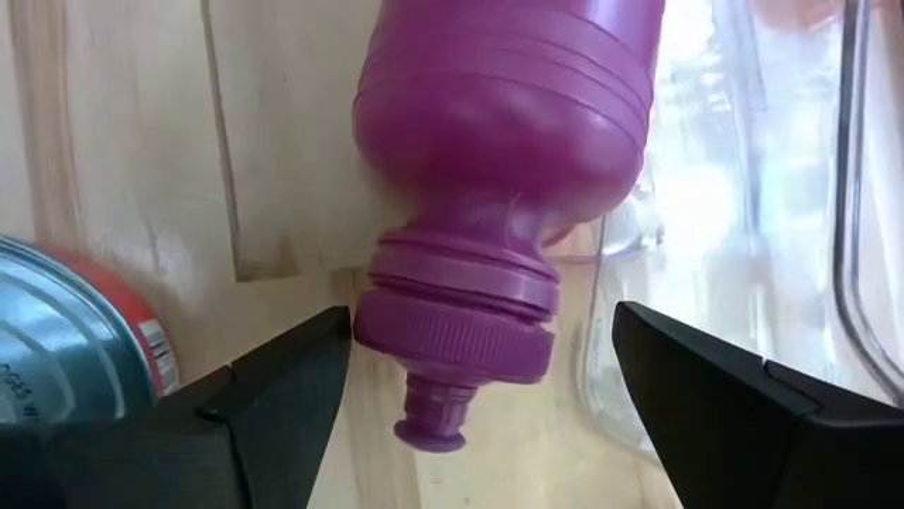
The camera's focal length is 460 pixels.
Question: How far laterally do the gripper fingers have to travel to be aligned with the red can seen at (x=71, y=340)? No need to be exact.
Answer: 87 mm left

